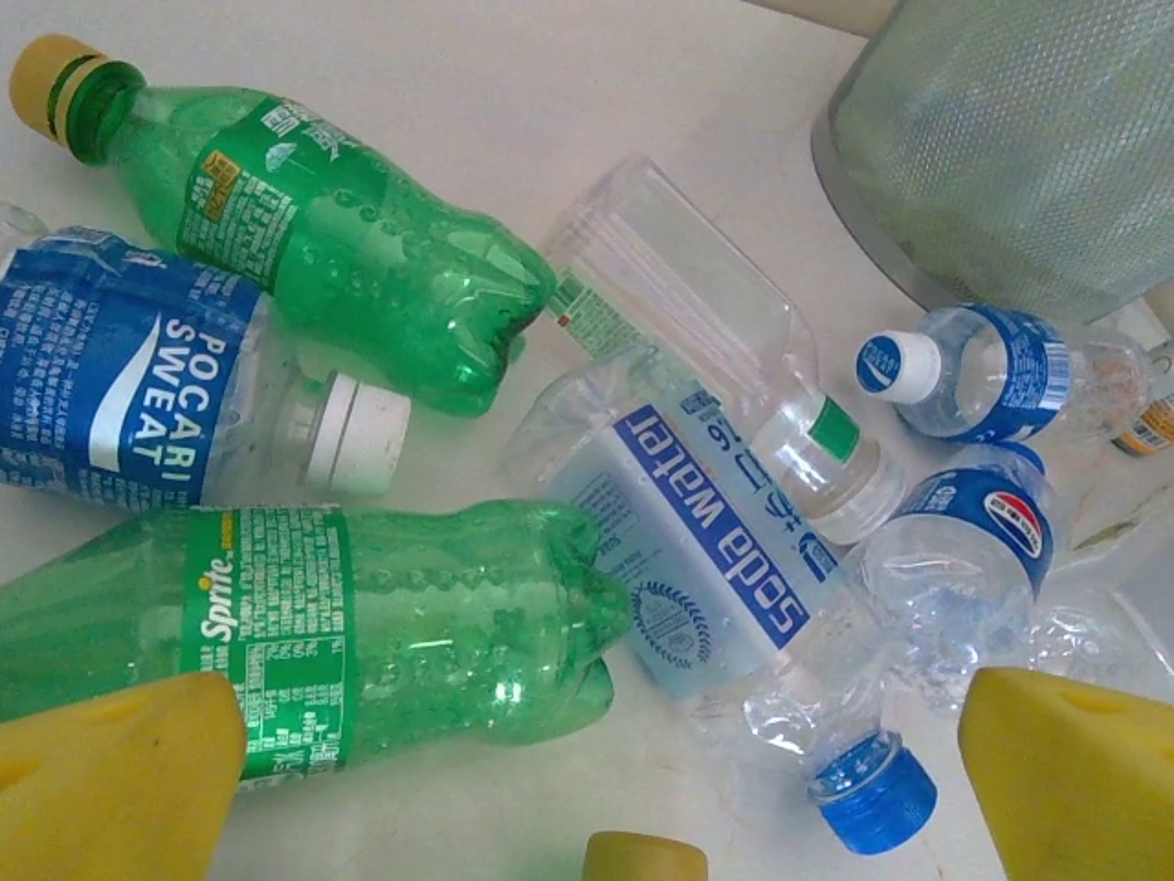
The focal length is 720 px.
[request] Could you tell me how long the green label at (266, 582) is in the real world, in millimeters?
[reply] 55 millimeters
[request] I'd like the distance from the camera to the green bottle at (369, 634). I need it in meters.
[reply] 0.145 meters
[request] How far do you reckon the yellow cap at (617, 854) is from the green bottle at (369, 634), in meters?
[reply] 0.078 meters
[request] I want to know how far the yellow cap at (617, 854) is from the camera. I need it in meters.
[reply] 0.165 meters
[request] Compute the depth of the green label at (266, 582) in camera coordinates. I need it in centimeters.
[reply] 14.0 centimeters
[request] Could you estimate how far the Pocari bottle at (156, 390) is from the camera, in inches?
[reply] 6.0 inches
